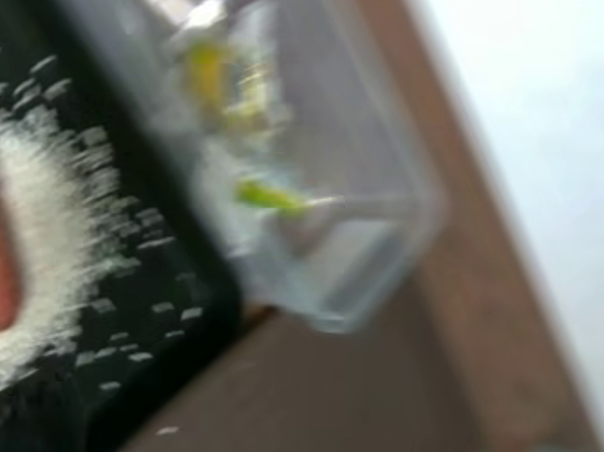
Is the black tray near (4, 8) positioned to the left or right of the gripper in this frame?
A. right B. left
B
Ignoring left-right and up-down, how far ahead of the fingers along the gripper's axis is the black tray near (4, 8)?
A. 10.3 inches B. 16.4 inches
A
